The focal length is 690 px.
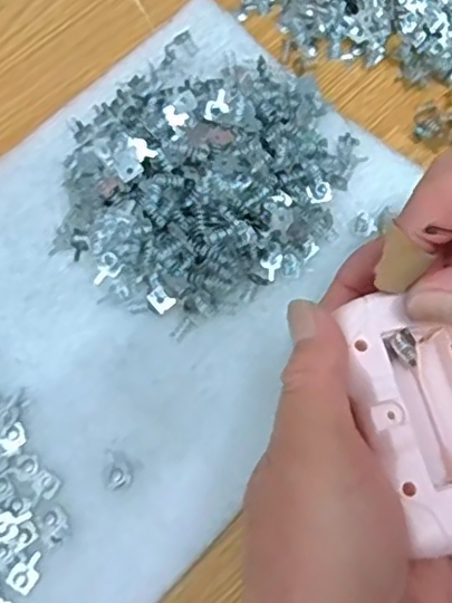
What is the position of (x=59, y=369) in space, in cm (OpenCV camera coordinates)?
(-6.8, 2.7, 30.1)

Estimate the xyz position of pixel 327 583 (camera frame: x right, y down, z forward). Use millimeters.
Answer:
(27, 74, 187)

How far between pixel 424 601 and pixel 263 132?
0.191m

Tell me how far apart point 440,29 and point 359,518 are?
0.803ft

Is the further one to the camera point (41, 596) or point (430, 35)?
point (430, 35)

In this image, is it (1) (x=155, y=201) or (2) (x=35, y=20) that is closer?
(1) (x=155, y=201)

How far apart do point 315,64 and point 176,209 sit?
0.116m

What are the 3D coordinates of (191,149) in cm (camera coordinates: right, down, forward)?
(-1.4, -6.5, 29.3)

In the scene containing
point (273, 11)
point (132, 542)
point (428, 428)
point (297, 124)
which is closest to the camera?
point (428, 428)

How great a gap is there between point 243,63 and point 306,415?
7.65 inches

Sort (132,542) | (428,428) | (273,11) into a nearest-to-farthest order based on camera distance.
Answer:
(428,428), (132,542), (273,11)

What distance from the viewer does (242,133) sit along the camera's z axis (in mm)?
292

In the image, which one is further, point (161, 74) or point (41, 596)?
point (161, 74)

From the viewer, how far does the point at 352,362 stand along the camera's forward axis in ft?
0.750

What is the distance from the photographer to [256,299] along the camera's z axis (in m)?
0.296

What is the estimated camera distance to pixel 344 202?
30.5 cm

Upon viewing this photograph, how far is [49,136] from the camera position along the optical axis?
1.087ft

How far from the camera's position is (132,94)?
323 mm

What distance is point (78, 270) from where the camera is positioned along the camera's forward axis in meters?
0.311

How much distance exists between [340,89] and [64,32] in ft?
0.471

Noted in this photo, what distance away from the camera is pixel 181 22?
1.133ft

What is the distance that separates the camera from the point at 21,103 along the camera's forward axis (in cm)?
34.8

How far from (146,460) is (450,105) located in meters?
0.215
